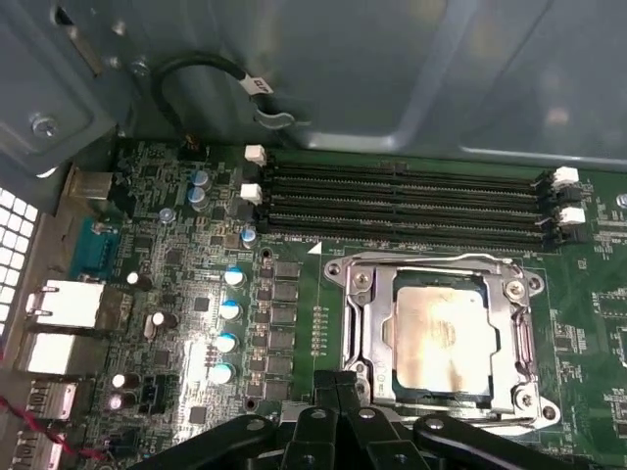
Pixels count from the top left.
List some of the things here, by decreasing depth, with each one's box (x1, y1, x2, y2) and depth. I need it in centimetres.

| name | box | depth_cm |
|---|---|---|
| black RAM slot | [273, 164, 536, 195] | 19.1 |
| black RAM slot | [269, 181, 537, 212] | 18.9 |
| black RAM slot | [270, 200, 542, 233] | 18.8 |
| black RAM slot | [259, 218, 543, 251] | 18.5 |
| blue cylindrical capacitor | [190, 170, 211, 191] | 18.5 |
| blue cylindrical capacitor | [187, 187, 210, 212] | 18.2 |
| blue cylindrical capacitor | [240, 227, 258, 249] | 17.6 |
| teal connector port | [70, 218, 121, 280] | 17.3 |
| green motherboard | [86, 140, 627, 468] | 17.1 |
| blue cylindrical capacitor | [223, 266, 246, 288] | 17.0 |
| blue cylindrical capacitor | [218, 300, 242, 321] | 16.6 |
| blue cylindrical capacitor | [214, 332, 238, 353] | 16.2 |
| blue cylindrical capacitor | [208, 363, 236, 385] | 15.8 |
| black cable | [151, 52, 293, 146] | 14.7 |
| red wire | [0, 396, 108, 461] | 12.2 |

